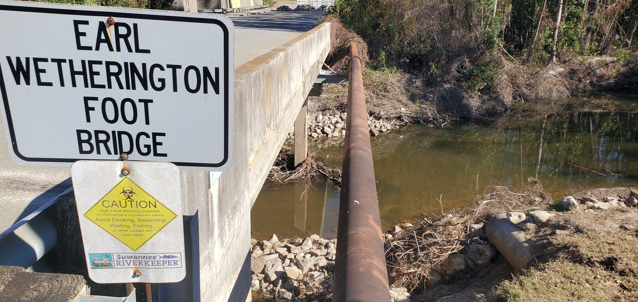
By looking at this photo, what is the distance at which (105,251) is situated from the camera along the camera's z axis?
4.80 ft

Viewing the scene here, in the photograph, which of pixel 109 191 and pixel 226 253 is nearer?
pixel 109 191

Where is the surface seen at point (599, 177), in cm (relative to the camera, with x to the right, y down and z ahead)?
(867, 80, 1242)

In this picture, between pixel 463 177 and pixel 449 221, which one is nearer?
pixel 449 221

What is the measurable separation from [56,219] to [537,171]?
1393 centimetres

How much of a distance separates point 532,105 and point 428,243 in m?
16.5

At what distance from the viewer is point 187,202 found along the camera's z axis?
1.91m

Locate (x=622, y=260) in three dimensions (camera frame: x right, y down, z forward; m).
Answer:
(3.39, 1.22, 4.49)

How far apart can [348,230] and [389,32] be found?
778 inches

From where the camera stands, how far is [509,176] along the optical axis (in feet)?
42.4

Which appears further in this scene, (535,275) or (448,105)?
(448,105)

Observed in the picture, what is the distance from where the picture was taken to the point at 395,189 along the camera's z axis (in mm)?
11873

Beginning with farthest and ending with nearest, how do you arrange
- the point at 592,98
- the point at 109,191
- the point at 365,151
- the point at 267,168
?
the point at 592,98 → the point at 267,168 → the point at 365,151 → the point at 109,191

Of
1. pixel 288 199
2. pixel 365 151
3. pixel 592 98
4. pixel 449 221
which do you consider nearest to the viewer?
pixel 365 151

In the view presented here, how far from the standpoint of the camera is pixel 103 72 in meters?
1.36

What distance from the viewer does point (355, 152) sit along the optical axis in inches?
96.0

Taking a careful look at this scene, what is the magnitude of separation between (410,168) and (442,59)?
8884mm

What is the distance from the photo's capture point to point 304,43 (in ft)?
23.5

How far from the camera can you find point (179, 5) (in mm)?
25522

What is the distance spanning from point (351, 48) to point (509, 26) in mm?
16676

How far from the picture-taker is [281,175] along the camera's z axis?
11865mm

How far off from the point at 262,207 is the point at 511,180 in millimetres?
7775

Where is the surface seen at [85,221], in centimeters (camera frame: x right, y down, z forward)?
(-83, 25, 142)
